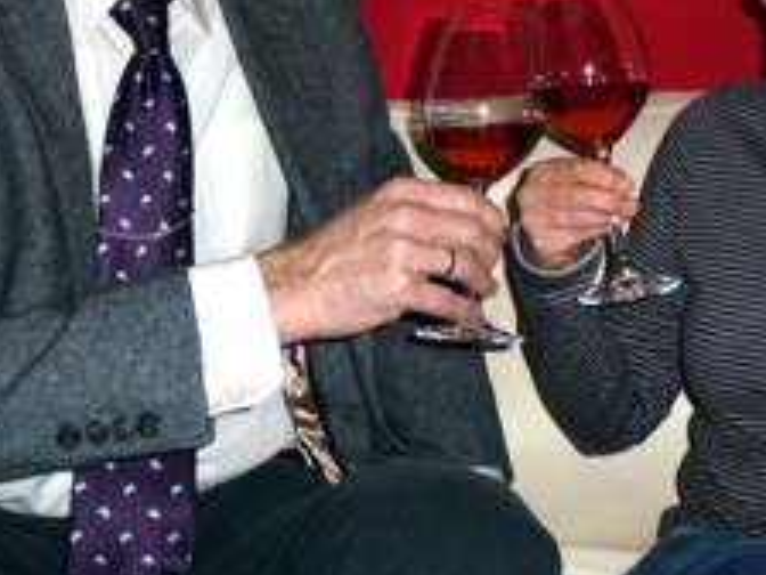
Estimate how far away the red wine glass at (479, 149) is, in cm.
109.0
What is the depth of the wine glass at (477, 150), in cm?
109.0
